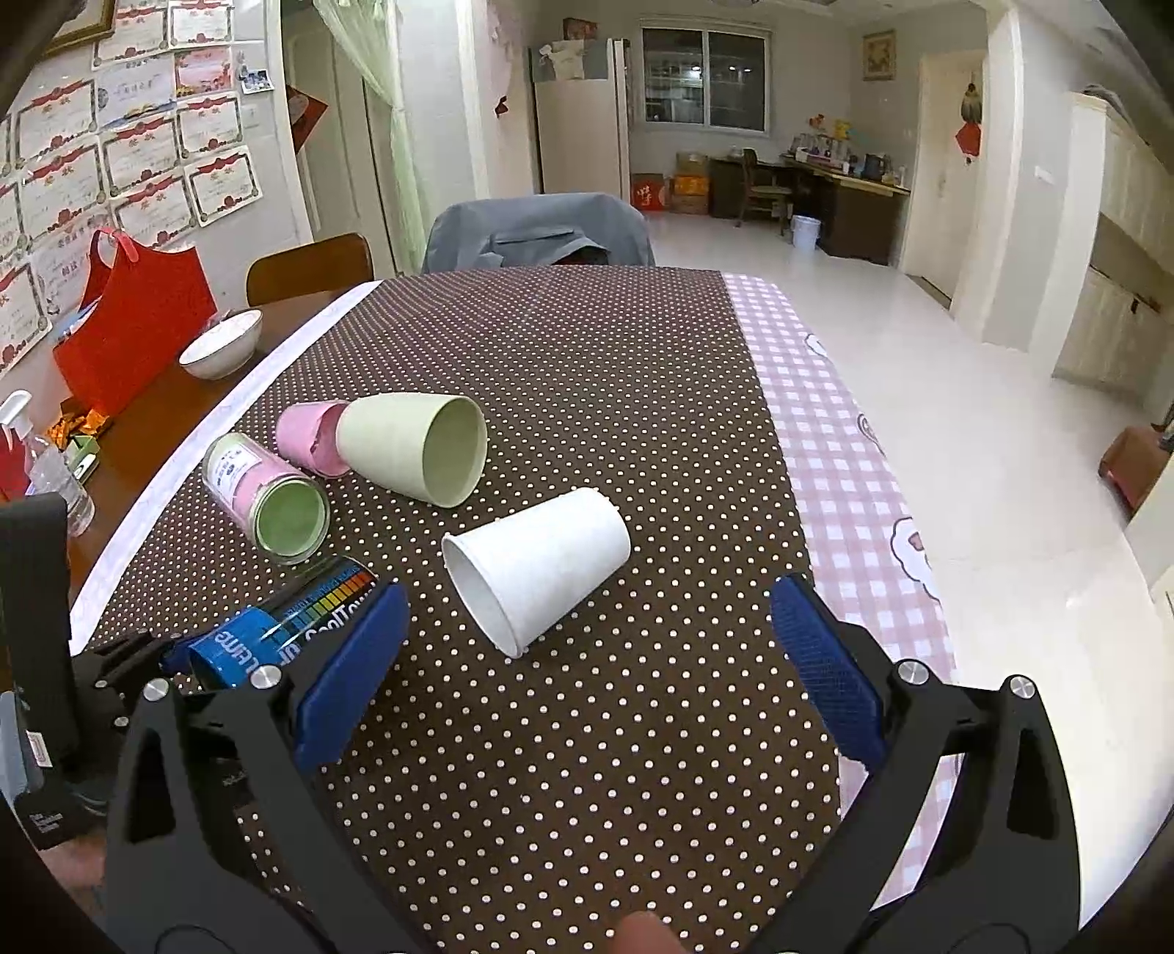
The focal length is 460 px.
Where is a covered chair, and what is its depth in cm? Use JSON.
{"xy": [540, 235], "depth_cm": 89.6}
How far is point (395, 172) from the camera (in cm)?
183.4
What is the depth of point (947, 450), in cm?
138.4
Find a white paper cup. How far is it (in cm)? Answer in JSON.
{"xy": [544, 566], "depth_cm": 21.4}
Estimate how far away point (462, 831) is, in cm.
15.6
